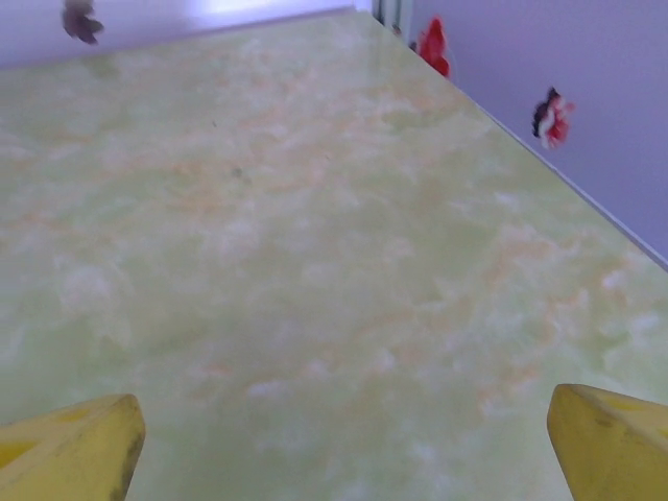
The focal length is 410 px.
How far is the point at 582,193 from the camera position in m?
0.32

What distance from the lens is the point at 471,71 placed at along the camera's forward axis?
1.306 ft

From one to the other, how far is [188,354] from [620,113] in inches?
12.20

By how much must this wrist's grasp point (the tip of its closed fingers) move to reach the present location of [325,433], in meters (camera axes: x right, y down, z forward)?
(-0.006, 0.035, 0.065)

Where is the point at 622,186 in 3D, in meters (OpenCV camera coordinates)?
(0.205, -0.046, 0.288)

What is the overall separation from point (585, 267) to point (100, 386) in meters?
0.24

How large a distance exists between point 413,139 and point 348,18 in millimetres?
222

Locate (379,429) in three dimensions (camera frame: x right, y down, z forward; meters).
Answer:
(0.017, 0.070, 0.159)

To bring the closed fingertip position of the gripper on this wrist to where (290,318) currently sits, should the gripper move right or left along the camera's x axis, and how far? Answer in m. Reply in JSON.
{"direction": "left", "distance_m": 0.024}

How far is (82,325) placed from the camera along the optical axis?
190 mm

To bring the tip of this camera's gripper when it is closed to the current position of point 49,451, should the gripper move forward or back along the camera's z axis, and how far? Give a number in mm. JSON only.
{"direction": "back", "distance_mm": 26}

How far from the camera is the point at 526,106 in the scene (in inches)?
13.65

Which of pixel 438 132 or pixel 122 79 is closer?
pixel 438 132

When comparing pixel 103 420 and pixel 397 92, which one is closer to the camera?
pixel 103 420

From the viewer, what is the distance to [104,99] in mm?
321

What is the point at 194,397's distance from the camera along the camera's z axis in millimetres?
168

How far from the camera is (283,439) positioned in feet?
0.52

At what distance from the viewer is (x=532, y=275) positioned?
0.680 ft

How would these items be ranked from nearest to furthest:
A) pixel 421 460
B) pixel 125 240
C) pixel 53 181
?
1. pixel 421 460
2. pixel 125 240
3. pixel 53 181

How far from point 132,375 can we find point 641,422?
17.7cm

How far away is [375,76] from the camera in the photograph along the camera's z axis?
1.126 ft

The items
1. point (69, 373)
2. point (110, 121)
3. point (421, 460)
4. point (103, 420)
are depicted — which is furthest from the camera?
point (110, 121)

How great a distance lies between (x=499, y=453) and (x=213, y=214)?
0.19 meters

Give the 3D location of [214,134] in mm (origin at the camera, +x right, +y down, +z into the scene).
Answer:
(-87, -84, 289)

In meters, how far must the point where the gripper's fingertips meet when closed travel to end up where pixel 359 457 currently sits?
0.07

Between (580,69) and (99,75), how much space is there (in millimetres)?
386

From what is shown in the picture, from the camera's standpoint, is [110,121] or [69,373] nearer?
[69,373]
